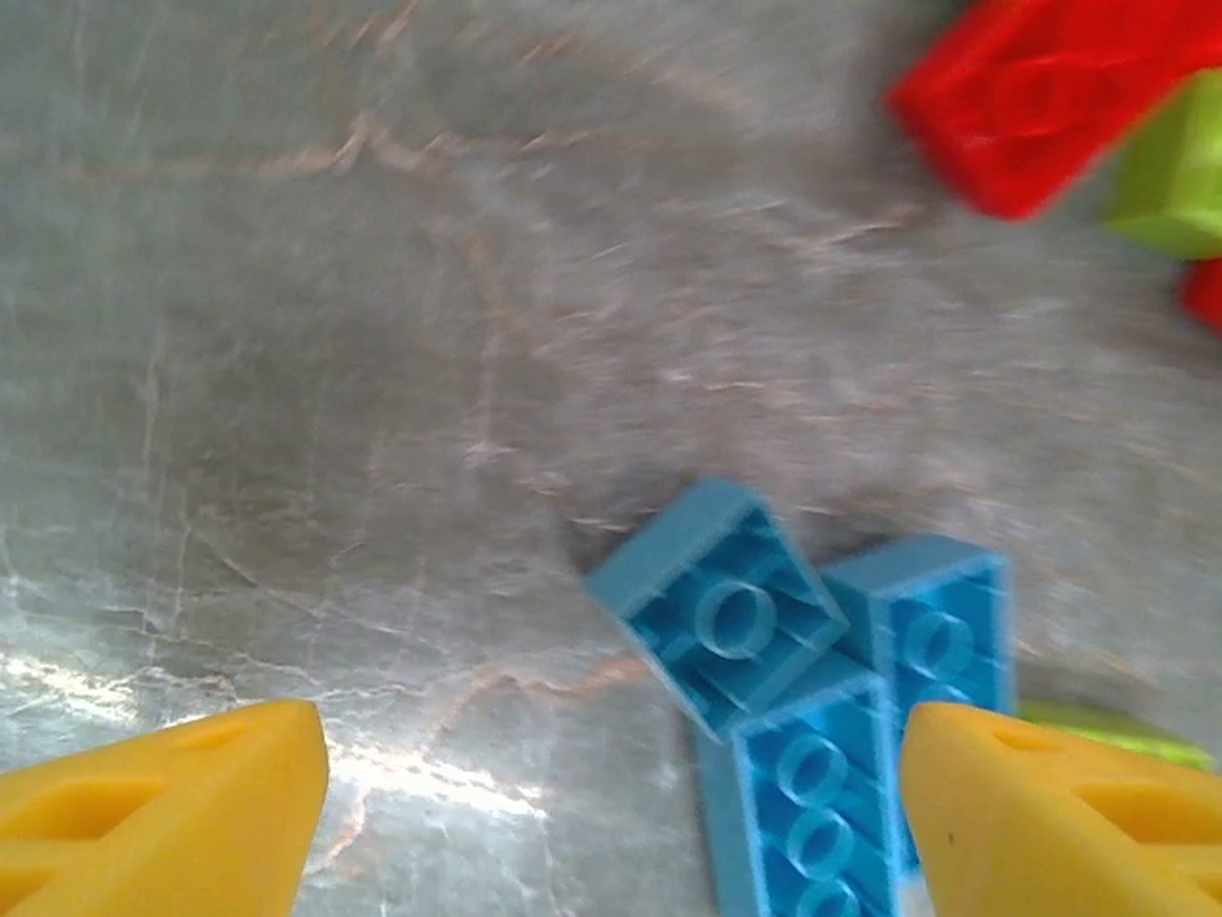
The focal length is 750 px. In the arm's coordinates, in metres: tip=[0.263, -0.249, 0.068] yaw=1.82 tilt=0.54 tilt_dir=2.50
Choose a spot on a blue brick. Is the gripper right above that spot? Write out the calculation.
Blue brick: at (732, 616)
Going straight down, the gripper lands at: (503, 625)
Error right in the image ≈ 0.036 m
Error up in the image ≈ 0.002 m
Image right, in the arm's axes = (cos(yaw), sin(yaw)) = (cos(1.82), sin(1.82)) = (-0.247, 0.969)
Image up, in the arm's axes = (-sin(yaw), cos(yaw)) = (-0.969, -0.247)
Move = error right × image right + error up × image up = 0.036 × (-0.247, 0.969) + 0.002 × (-0.969, -0.247) = (-0.011, 0.034) m
New position = tip + move = (0.263, -0.249) + (-0.011, 0.034) = (0.252, -0.215) m
Distance to move = √((-0.011)² + 0.034²) = 0.036 m
Lined up (within 0.02 m)? 0.036 ≥ 0.02, so no
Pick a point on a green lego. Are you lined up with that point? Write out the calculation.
Green lego: at (1169, 190)
Going straight down, the gripper lands at: (503, 625)
Error right in the image ≈ 0.145 m
Error up in the image ≈ 0.082 m
Image right, in the arm's axes = (cos(yaw), sin(yaw)) = (cos(1.82), sin(1.82)) = (-0.247, 0.969)
Image up, in the arm's axes = (-sin(yaw), cos(yaw)) = (-0.969, -0.247)
Move = error right × image right + error up × image up = 0.145 × (-0.247, 0.969) + 0.082 × (-0.969, -0.247) = (-0.115, 0.120) m
New position = tip + move = (0.263, -0.249) + (-0.115, 0.120) = (0.148, -0.129) m
Distance to move = √((-0.115)² + 0.120²) = 0.166 m
Lined up (within 0.02 m)? 0.166 ≥ 0.02, so no
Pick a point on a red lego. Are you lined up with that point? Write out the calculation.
Red lego: at (1203, 287)
Going straight down, the gripper lands at: (503, 625)
Error right in the image ≈ 0.174 m
Error up in the image ≈ 0.063 m
Image right, in the arm's axes = (cos(yaw), sin(yaw)) = (cos(1.82), sin(1.82)) = (-0.247, 0.969)
Image up, in the arm's axes = (-sin(yaw), cos(yaw)) = (-0.969, -0.247)
Move = error right × image right + error up × image up = 0.174 × (-0.247, 0.969) + 0.063 × (-0.969, -0.247) = (-0.104, 0.153) m
New position = tip + move = (0.263, -0.249) + (-0.104, 0.153) = (0.159, -0.096) m
Distance to move = √((-0.104)² + 0.153²) = 0.185 m
Lined up (within 0.02 m)? 0.185 ≥ 0.02, so no
